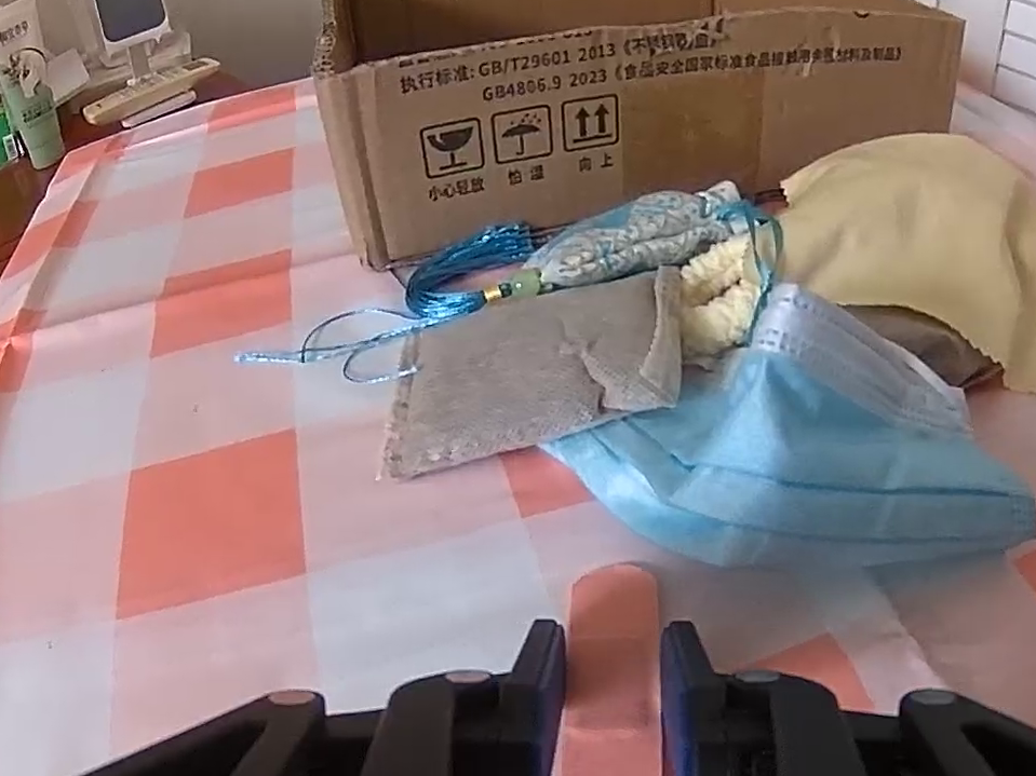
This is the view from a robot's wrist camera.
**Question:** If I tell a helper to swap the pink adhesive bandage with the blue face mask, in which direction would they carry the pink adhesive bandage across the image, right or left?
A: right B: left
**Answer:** A

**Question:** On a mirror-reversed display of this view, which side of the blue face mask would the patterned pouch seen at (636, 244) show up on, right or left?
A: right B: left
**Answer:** A

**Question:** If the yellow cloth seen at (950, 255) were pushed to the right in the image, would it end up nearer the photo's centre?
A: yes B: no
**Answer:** B

